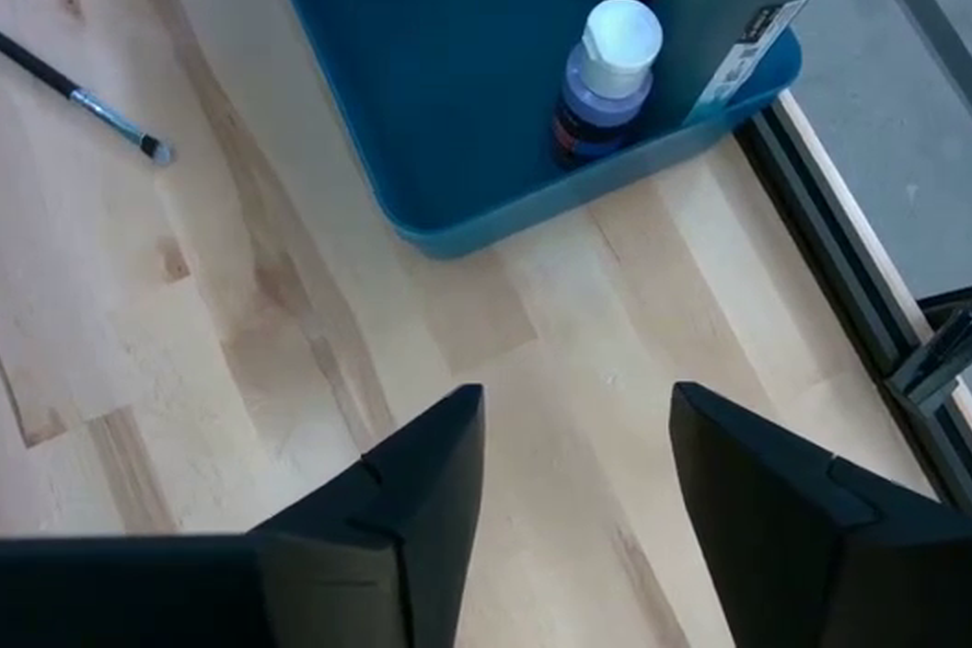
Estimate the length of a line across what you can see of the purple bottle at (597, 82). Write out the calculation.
Real size ~ 3.1 cm
Opposite edges: (566, 75), (647, 94)
Apparent size = sqrt((647 - 566)**2 + (94 - 75)**2) = 83 px
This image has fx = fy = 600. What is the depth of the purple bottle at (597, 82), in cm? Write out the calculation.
Depth = focal length * real size / apparent size = 600 * 3.1 / 83 = 22.4 cm
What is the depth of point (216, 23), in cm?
29.8
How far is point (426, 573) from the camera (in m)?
0.070
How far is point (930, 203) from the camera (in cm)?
125.6
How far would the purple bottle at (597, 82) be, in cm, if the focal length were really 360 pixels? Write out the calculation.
Depth = focal length * real size / apparent size = 360 * 3.1 / 83 = 13.4 cm
